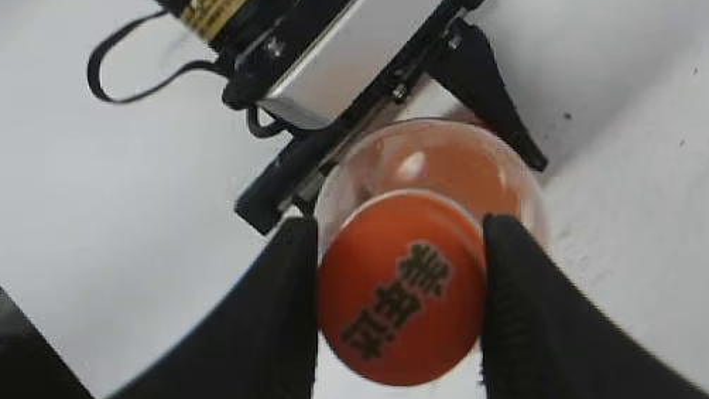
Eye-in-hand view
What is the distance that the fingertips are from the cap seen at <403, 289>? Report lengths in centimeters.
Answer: 0.8 cm
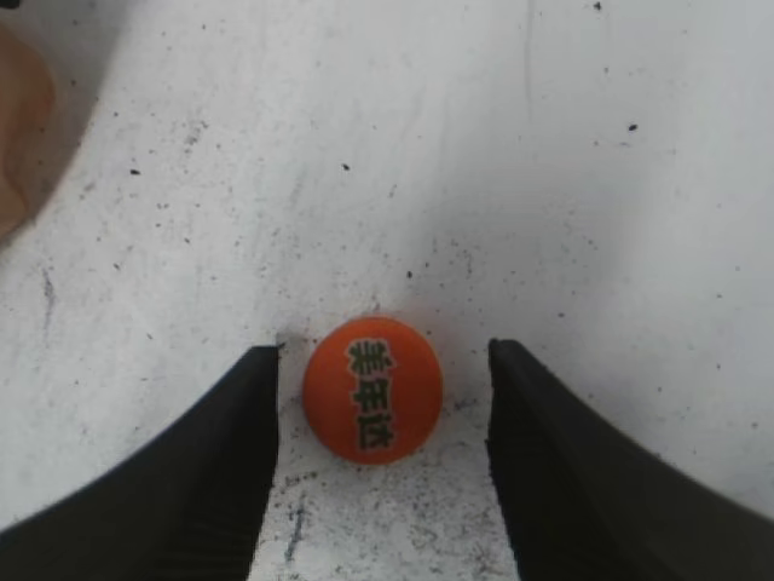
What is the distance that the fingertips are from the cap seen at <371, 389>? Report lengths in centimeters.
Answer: 0.4 cm
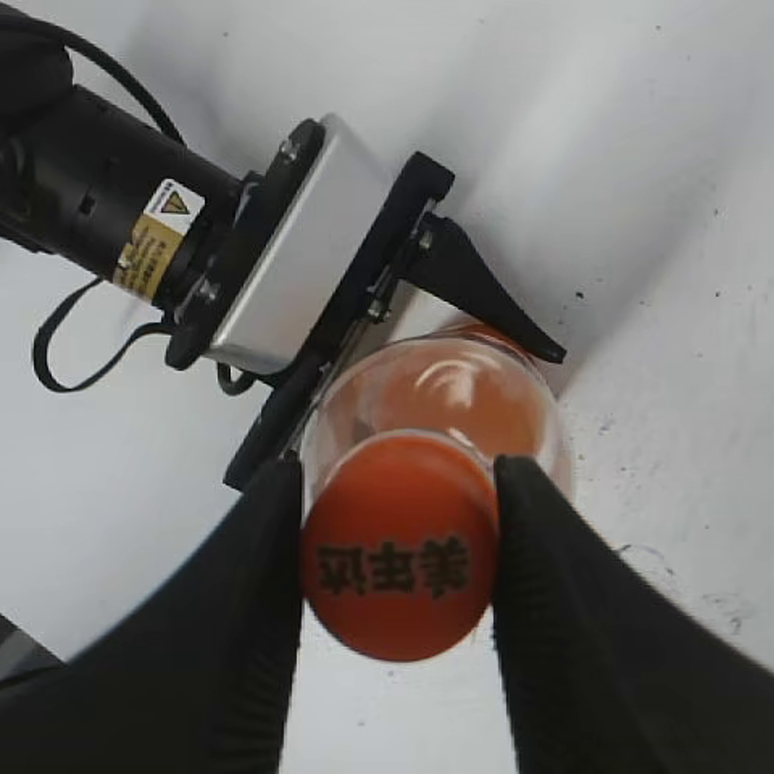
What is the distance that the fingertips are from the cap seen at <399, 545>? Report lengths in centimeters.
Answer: 1.8 cm
